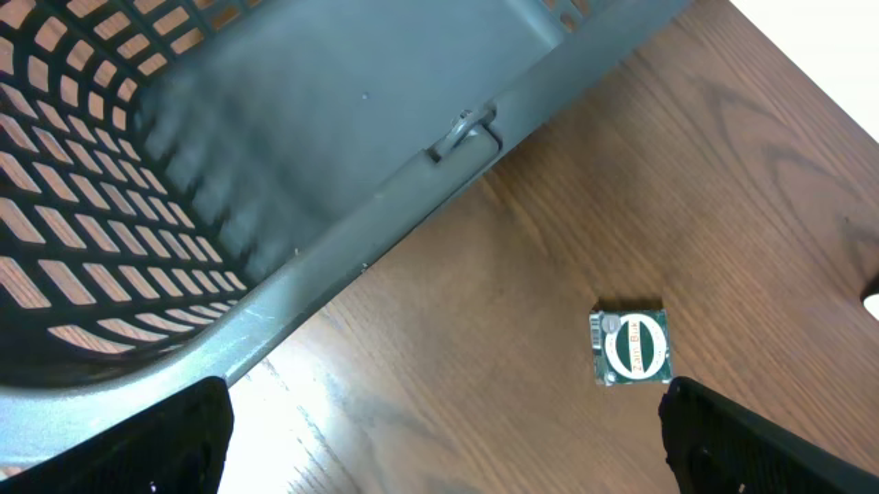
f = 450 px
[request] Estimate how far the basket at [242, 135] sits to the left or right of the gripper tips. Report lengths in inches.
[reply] Left: 7.0 inches
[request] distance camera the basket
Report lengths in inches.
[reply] Approximately 15.5 inches
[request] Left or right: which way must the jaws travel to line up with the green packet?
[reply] Right
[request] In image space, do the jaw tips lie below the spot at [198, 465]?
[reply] No
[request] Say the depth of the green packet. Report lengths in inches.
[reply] Approximately 15.2 inches
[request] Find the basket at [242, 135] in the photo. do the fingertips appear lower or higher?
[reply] Lower
